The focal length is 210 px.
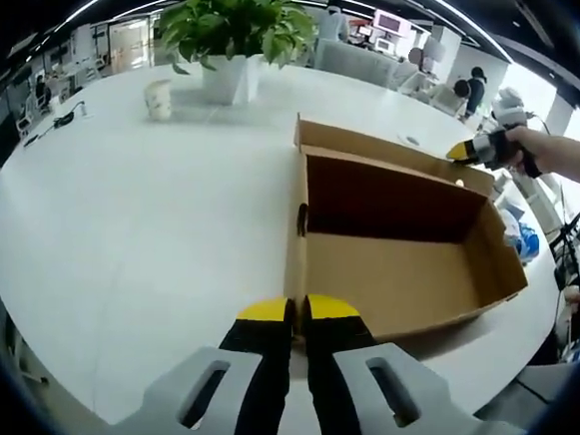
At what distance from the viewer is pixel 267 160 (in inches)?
12.57

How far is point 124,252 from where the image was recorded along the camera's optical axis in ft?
0.620

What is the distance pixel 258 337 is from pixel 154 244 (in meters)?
0.192

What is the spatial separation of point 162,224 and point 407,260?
0.980 ft

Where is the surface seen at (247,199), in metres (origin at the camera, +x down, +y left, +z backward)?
(-0.023, 0.055, -0.265)

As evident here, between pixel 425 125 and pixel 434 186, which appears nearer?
pixel 434 186

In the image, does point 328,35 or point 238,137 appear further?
point 328,35

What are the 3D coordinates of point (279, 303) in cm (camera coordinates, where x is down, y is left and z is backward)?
(4.4, 0.6, -10.2)

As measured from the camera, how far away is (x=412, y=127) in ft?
1.763

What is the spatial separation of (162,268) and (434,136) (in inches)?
30.59

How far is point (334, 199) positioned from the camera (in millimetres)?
215

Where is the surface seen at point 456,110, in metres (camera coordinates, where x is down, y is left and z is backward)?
(-1.359, -2.180, -1.842)

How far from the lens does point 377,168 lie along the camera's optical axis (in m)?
0.188

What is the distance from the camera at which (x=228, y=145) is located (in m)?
0.331

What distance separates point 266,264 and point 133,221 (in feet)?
0.588

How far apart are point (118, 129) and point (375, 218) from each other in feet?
1.827

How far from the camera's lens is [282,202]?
0.884ft

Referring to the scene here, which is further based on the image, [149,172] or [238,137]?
[238,137]

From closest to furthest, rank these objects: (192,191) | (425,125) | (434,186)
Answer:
1. (434,186)
2. (192,191)
3. (425,125)

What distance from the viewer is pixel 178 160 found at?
29.4 centimetres

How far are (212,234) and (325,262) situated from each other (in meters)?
0.127

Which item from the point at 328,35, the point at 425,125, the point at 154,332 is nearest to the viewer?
the point at 154,332

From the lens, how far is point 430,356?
15.8 cm
